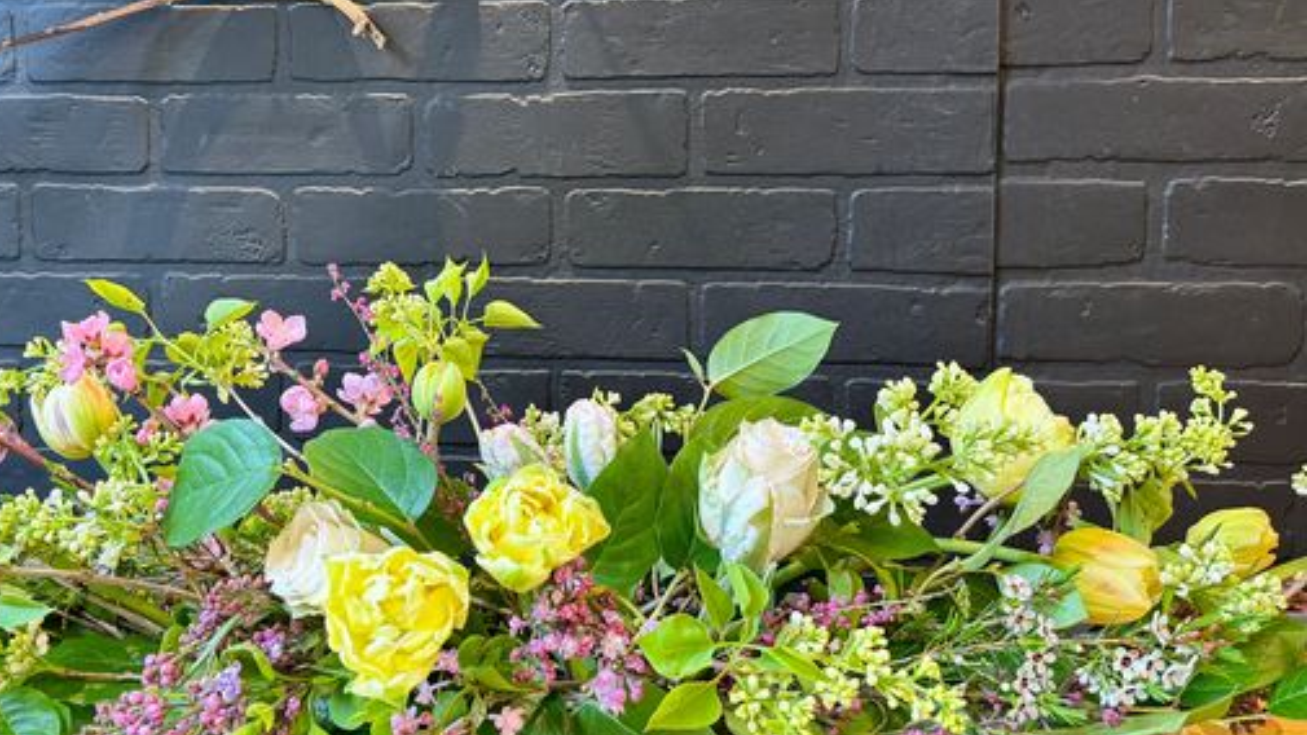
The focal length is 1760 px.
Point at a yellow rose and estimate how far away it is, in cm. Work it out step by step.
Pixel: (392, 617)
Edge pixels: (353, 692), (425, 555)
Apparent span = sqrt((425 - 353)**2 + (692 - 555)**2) = 155 px
True span ~ 7.1 cm
Depth = focal length * true span / apparent span = 1760 * 7.1 / 155 = 80.6 cm
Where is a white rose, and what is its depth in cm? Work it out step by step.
Pixel: (762, 495)
Edge pixels: (738, 562), (782, 425)
Apparent span = sqrt((782 - 738)**2 + (562 - 425)**2) = 144 px
True span ~ 6.8 cm
Depth = focal length * true span / apparent span = 1760 * 6.8 / 144 = 83.1 cm
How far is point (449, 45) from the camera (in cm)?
120.7
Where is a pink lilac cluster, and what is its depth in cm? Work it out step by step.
Pixel: (581, 640)
Edge pixels: (537, 593), (635, 700)
Apparent span = sqrt((635 - 537)**2 + (700 - 593)**2) = 145 px
True span ~ 6.9 cm
Depth = focal length * true span / apparent span = 1760 * 6.9 / 145 = 83.8 cm
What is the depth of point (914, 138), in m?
1.17
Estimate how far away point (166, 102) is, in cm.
123.9
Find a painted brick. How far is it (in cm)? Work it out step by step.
Pixel: (850, 130)
Edge pixels: (705, 130), (992, 130)
Apparent span = 992 - 705 = 287 px
True span ~ 19.2 cm
Depth = focal length * true span / apparent span = 1760 * 19.2 / 287 = 117.7 cm
